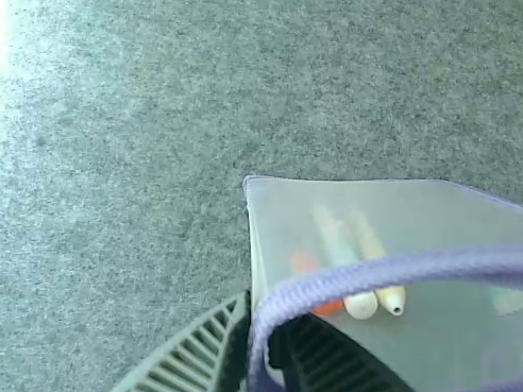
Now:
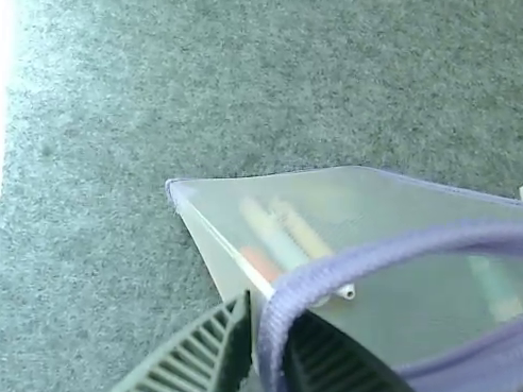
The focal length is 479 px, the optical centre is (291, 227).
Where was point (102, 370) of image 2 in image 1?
[101, 364]
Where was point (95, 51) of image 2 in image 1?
[88, 36]
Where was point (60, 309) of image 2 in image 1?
[57, 303]
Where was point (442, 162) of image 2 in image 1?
[446, 150]
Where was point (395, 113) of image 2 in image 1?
[398, 99]
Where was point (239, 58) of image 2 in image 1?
[237, 43]
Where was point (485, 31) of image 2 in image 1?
[491, 12]
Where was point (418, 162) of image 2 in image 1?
[421, 150]
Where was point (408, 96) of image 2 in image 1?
[411, 81]
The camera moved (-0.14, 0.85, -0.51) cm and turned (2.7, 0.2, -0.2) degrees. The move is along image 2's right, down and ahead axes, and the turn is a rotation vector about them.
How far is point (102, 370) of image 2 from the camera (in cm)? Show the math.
Match in image 1: (101, 364)
Lens distortion: small
With the camera's turn undone = (101, 364) rotated by (-2.7, -0.2, 0.2) degrees = (96, 388)
Parallax in y = 388 - 370 = 18 px
Pixels from centre = 388 - 227 = 161 px
Depth = (focal length * move down - pixels from centre * move ahead) / parallax = (479 * 0.85 - 161 * (-0.51)) / 18 = (407.15 - (-82.11)) / 18 = 489.26 / 18 = 27.2 cm
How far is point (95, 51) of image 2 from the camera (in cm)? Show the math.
Match in image 1: (88, 36)
Lens distortion: small
With the camera's turn undone = (88, 36) rotated by (-2.7, -0.2, 0.2) degrees = (90, 61)
Parallax in y = 61 - 51 = 10 px
Pixels from centre = 61 - 227 = -166 px
Depth = (focal length * move down - pixels from centre * move ahead) / parallax = (479 * 0.85 - (-166) * (-0.51)) / 10 = (407.15 - 84.66) / 10 = 322.49 / 10 = 32.2 cm
